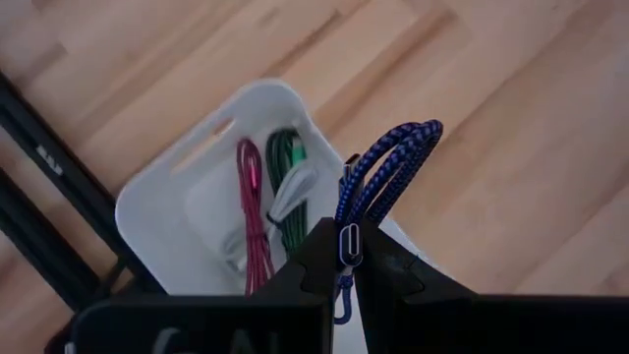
Measure the straight-line distance from the point at (330,139) to the white tray at (162,187).
(A) 10.6 inches
(B) 5.6 inches
Answer: (B)
What's the distance to the white tray at (162,187) from the camera position?
(A) 9.1 inches
(B) 15.0 inches
Answer: (A)
What depth would a depth sensor at the camera report for the plug at (349,244)?
(A) 3.6 inches
(B) 1.8 inches
Answer: (A)
Tell me the distance between the camera and the point at (330,139).
(A) 11.1 inches
(B) 7.5 inches
(C) 16.6 inches
Answer: (A)
Please tell me the depth of the point at (231,234) as seen from the camera.
(A) 10.8 inches
(B) 15.3 inches
Answer: (A)
